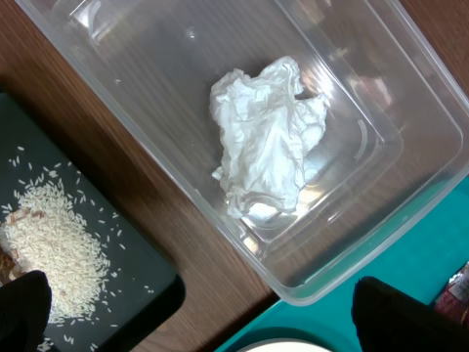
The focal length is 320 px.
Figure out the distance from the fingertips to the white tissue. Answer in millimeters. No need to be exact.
191
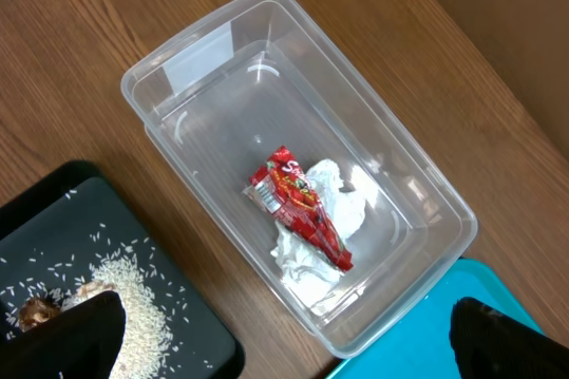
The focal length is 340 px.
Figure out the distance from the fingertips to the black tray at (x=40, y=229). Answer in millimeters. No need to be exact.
371
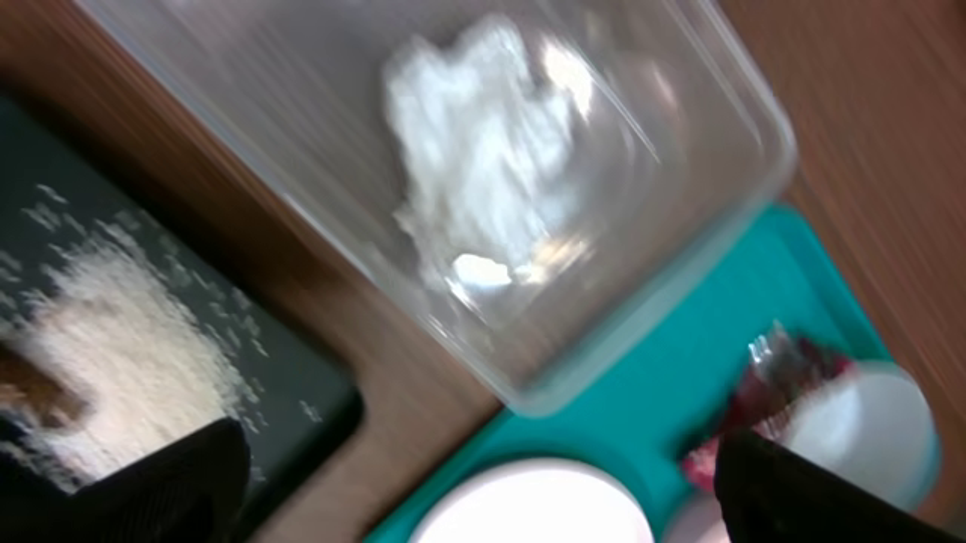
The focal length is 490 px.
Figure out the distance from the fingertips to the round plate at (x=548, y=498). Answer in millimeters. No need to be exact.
287
